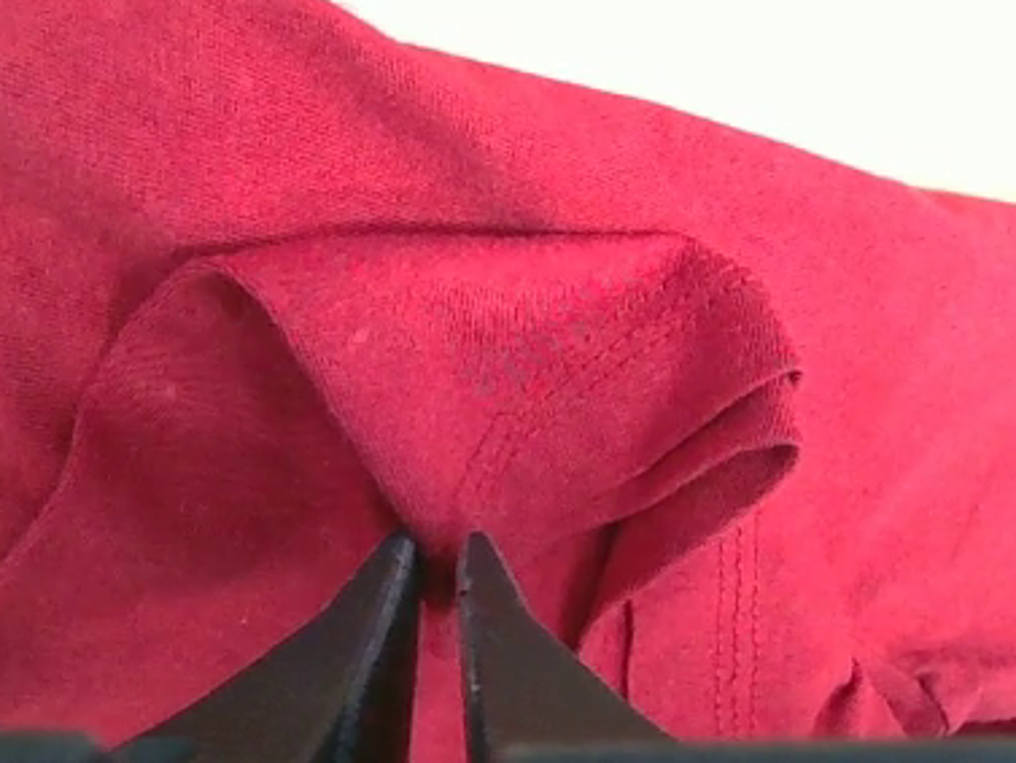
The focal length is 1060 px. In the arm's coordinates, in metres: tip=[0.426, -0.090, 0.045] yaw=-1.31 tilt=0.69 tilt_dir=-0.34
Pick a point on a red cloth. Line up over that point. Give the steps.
Red cloth: at (68, 284)
Where the gripper would land: (381, 500)
Error right in the image ≈ -0.042 m
Error up in the image ≈ 0.039 m
Image right, in the arm's axes = (cos(yaw), sin(yaw)) = (cos(-1.31), sin(-1.31)) = (0.258, -0.966)
Image up, in the arm's axes = (-sin(yaw), cos(yaw)) = (0.966, 0.258)
Move = error right * image right + error up * image up = -0.042 * (0.258, -0.966) + 0.039 * (0.966, 0.258) = (0.027, 0.051) m
New position = tip + move = (0.426, -0.090) + (0.027, 0.051) = (0.453, -0.039) m
Distance to move = sqrt(0.027^2 + 0.051^2) = 0.058 m
Lined up to begin with (within 0.02 m)? 0.058 >= 0.02, so no
